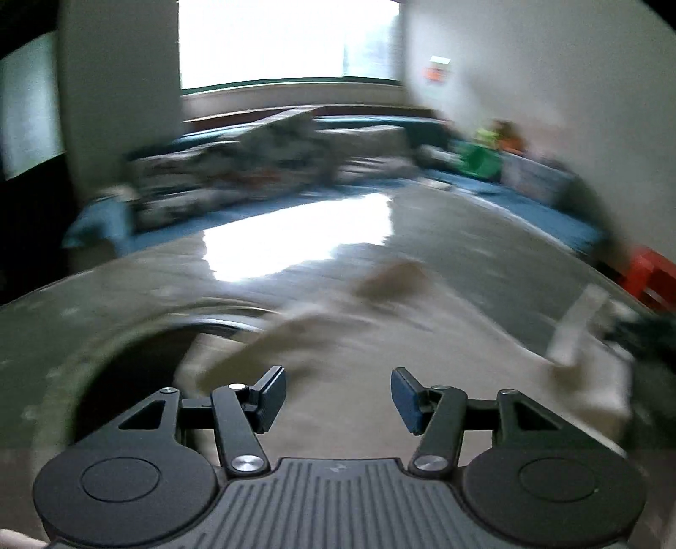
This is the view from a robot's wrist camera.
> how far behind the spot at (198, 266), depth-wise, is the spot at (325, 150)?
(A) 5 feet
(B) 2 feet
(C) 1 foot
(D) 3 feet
A
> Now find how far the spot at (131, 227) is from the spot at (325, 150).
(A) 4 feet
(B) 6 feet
A
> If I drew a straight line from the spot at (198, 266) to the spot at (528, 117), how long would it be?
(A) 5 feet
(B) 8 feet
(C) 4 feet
B
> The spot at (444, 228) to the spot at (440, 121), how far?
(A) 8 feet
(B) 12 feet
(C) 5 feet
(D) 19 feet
A
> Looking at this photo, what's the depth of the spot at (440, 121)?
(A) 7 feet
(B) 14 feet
A
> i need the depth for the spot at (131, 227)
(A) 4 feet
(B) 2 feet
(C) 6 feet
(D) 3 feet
A
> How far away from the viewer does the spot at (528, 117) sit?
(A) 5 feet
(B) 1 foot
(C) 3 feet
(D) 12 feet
A
